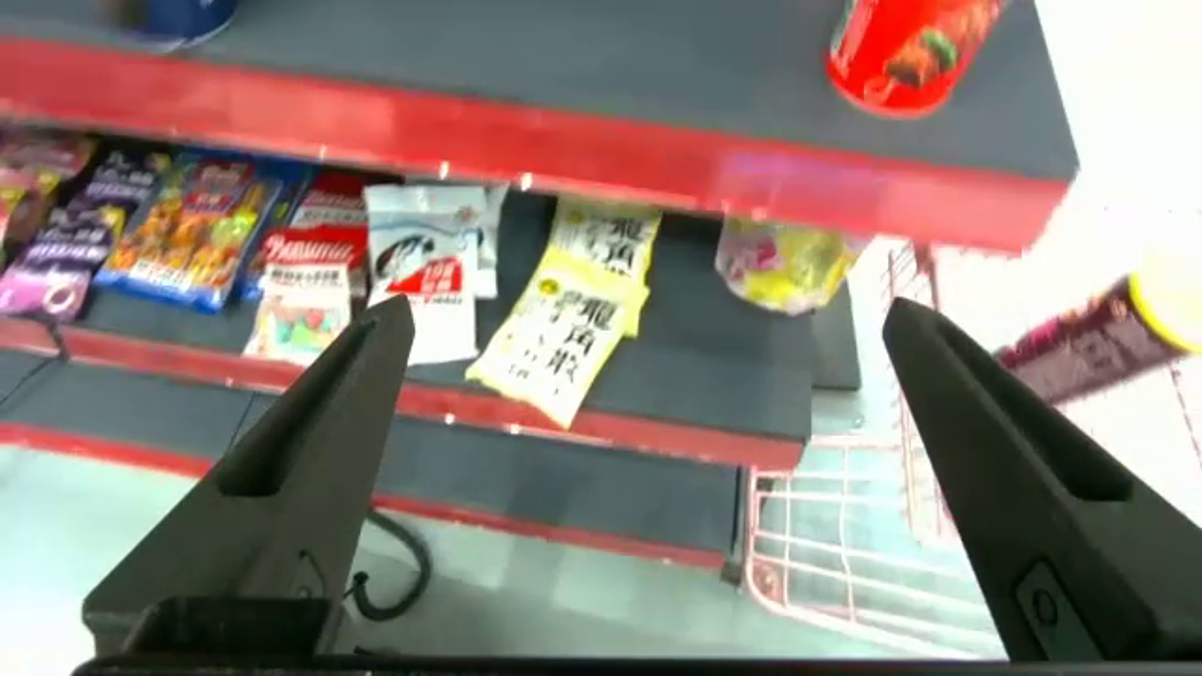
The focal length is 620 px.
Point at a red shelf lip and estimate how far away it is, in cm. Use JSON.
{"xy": [331, 121], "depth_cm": 33.1}
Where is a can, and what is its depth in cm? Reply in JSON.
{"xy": [908, 44], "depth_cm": 27.9}
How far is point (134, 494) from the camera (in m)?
1.116
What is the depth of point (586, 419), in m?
0.681
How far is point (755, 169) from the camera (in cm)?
31.1
